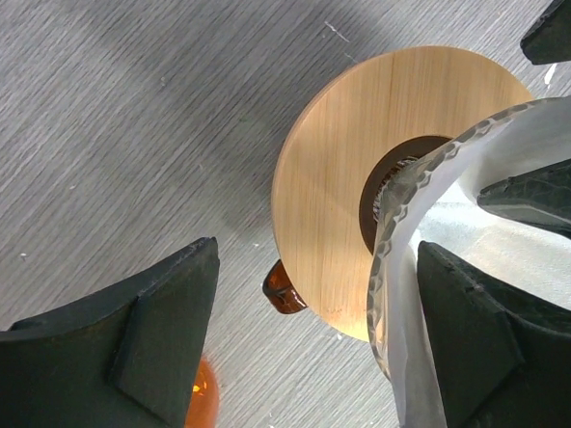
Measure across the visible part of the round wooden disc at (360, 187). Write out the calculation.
Real size ≈ 10.5 cm
Endpoints: (294, 285), (456, 49)
Apparent size = √((456 − 294)² + (285 − 49)²) = 286 px
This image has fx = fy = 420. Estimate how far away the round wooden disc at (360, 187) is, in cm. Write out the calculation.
Distance = focal length × real size ÷ apparent size = 420 × 10.5 ÷ 286 = 15.4 cm
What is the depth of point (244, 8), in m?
0.22
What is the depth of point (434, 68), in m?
0.15
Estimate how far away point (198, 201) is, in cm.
23.4
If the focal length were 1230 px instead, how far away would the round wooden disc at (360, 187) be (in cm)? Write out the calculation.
Distance = focal length × real size ÷ apparent size = 1230 × 10.5 ÷ 286 = 45.2 cm
